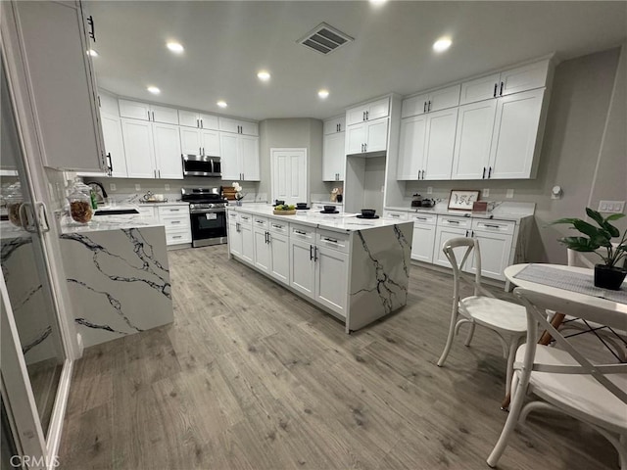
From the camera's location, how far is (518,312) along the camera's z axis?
152 cm

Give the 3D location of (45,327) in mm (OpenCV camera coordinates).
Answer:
(-1538, 531, 1420)

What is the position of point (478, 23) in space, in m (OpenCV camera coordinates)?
(1.51, -1.93, 2.26)

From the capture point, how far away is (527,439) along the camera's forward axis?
124cm

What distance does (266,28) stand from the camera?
2.40 meters

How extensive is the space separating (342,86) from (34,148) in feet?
11.7

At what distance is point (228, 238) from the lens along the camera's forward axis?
4066 mm

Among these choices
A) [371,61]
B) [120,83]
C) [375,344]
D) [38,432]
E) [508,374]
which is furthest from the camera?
[120,83]

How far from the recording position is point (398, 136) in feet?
13.9

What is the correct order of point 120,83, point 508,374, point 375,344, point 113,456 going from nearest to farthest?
point 113,456, point 508,374, point 375,344, point 120,83

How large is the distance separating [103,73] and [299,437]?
4.71 meters

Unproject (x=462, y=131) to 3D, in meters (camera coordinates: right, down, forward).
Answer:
(2.12, -1.47, 3.52)

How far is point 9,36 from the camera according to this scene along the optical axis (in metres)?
1.30

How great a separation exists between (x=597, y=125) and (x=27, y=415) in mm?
4970

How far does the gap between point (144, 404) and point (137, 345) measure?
26.6 inches

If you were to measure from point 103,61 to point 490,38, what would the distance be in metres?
4.34

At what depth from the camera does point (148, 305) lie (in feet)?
6.86

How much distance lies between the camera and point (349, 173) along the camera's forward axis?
4965 mm

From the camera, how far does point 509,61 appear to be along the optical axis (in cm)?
291

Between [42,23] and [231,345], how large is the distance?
2.35 metres

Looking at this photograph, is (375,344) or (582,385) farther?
(375,344)

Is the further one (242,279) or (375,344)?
(242,279)
